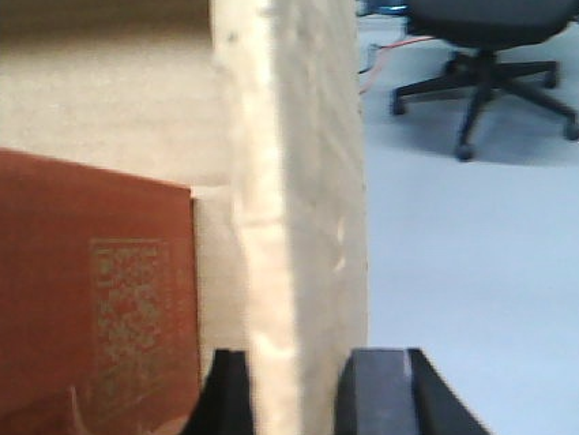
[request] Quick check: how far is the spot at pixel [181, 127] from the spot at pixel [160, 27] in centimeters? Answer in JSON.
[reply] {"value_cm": 4}
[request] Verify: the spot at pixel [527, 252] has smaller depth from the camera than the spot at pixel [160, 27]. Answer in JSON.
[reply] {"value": false}
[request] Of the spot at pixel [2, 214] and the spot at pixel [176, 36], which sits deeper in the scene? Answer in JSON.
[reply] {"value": "spot at pixel [176, 36]"}
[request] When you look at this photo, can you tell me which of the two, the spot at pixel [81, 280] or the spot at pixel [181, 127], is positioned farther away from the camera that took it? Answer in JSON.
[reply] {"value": "spot at pixel [181, 127]"}
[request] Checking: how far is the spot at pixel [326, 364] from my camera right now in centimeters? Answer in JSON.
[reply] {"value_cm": 10}
